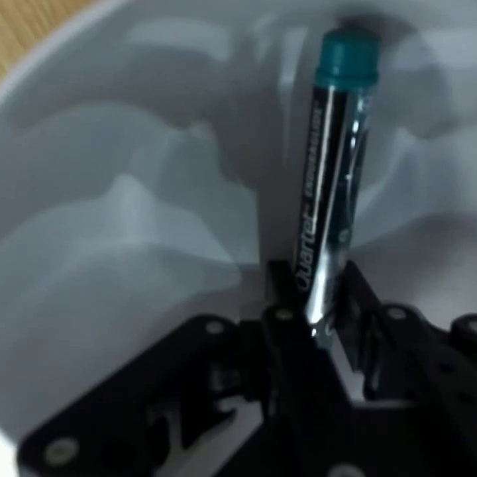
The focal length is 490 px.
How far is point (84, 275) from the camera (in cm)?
14.9
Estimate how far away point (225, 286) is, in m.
0.182
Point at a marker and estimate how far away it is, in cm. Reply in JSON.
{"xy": [346, 73], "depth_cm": 11.7}
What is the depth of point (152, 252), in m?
0.170
